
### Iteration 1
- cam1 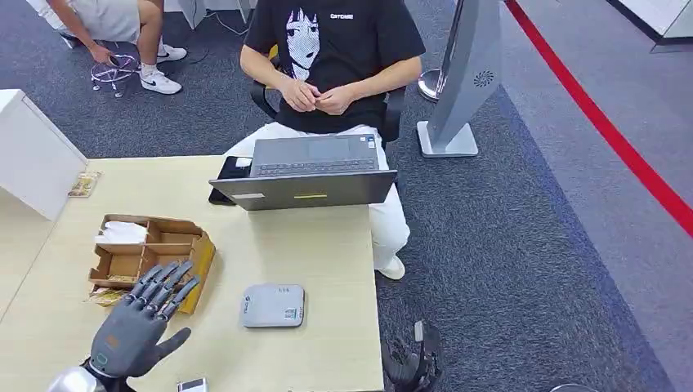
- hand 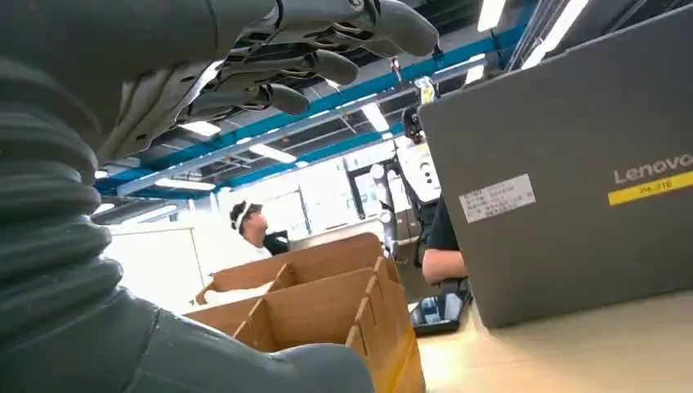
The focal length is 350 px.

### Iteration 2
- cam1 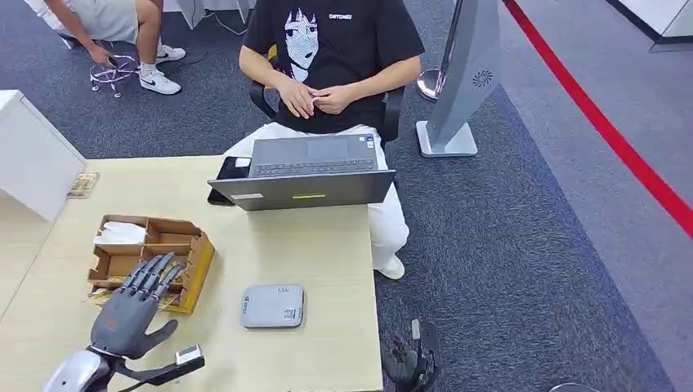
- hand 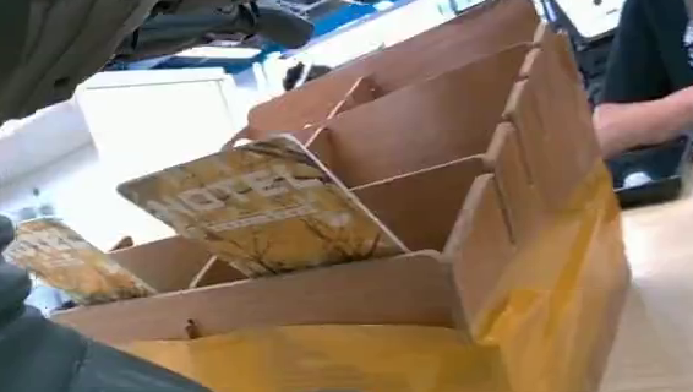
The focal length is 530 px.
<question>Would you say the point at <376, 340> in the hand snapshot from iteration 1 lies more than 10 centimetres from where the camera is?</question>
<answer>Yep.</answer>
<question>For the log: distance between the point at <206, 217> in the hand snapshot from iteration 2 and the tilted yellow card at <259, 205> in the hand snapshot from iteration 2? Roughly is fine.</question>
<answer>2 centimetres.</answer>
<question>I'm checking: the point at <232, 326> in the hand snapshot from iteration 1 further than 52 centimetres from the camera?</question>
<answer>Nope.</answer>
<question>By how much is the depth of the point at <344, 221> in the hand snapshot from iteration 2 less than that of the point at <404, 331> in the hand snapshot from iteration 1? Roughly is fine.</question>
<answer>16 centimetres.</answer>
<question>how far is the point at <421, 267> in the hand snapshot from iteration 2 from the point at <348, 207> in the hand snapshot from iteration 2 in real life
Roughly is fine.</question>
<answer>2 centimetres.</answer>
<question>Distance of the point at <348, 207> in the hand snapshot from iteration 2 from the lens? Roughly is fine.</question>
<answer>11 centimetres.</answer>
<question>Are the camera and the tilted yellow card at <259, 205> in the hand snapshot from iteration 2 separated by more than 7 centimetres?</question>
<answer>Yep.</answer>
